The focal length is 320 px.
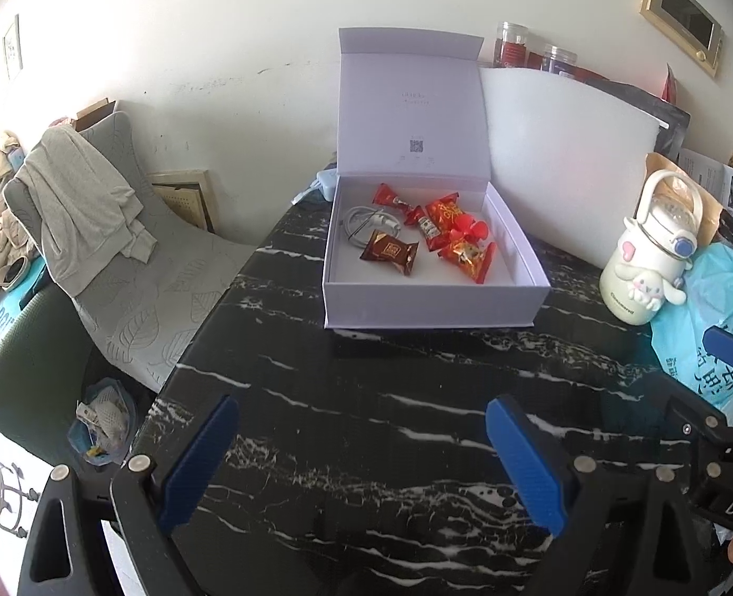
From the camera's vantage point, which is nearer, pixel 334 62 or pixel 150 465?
pixel 150 465

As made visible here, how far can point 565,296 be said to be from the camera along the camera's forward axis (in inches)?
13.83

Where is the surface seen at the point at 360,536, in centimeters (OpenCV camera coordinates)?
(-0.4, 17.1, 18.6)

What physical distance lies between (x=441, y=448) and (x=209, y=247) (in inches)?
33.31

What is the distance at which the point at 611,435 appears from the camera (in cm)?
22.5

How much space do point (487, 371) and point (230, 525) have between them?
0.260 m

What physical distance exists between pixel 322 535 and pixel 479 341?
22.7 cm

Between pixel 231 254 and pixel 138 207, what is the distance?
1.032ft

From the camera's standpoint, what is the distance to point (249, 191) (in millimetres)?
839

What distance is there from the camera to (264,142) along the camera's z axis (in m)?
0.721

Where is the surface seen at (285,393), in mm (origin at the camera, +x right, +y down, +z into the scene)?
(-71, 83, 268)

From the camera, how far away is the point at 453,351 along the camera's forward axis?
30.0 cm

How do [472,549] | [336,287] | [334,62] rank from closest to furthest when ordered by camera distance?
[472,549]
[336,287]
[334,62]

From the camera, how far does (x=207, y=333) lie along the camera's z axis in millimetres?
312

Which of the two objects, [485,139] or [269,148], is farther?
[269,148]

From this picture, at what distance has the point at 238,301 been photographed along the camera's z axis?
0.343 m

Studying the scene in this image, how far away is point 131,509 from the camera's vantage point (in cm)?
4.7

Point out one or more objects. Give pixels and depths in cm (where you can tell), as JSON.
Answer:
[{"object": "coiled white cable", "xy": [362, 220]}, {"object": "white box", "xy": [428, 299], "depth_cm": 29.0}, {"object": "brown packet", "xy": [389, 251], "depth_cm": 37.2}, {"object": "black marble table", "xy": [375, 384], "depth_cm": 27.6}]
